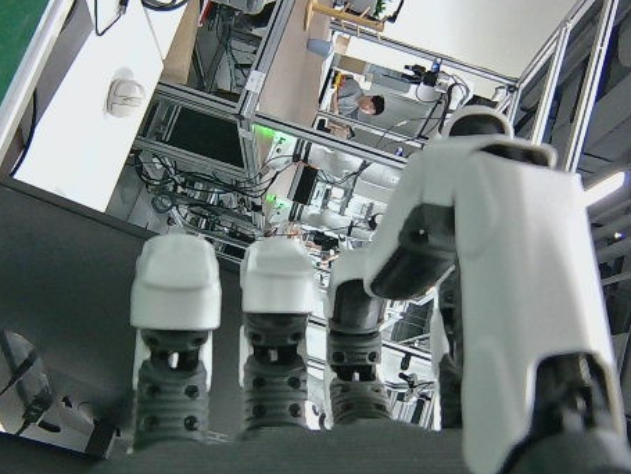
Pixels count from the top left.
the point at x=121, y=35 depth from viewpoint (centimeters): 102.8
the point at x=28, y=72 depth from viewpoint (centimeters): 24.9
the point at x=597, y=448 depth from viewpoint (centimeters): 8.8
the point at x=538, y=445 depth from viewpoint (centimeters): 9.2
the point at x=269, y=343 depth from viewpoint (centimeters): 19.9
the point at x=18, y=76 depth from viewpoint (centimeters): 24.1
